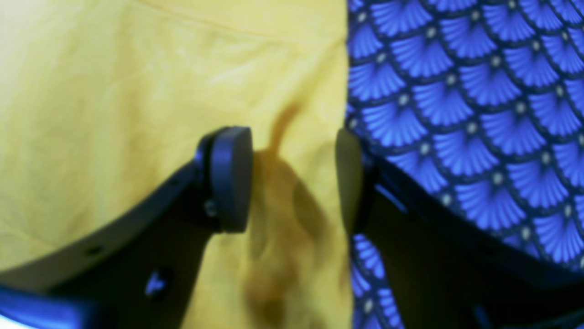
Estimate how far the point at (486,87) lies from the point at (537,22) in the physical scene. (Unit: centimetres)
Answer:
5.0 cm
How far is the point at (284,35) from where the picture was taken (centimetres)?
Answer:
13.7 cm
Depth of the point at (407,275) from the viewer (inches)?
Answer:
2.9 in
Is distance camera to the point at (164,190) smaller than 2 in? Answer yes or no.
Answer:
No
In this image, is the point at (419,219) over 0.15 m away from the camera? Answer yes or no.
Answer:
No
